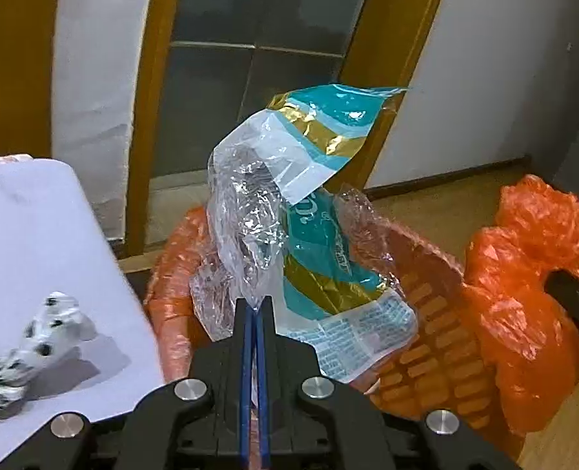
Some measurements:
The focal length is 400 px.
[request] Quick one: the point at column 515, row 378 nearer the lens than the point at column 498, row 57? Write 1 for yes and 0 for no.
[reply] 1
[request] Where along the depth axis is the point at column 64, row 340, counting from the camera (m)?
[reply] 0.16 m
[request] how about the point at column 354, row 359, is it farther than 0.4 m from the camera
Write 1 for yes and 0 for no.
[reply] 0
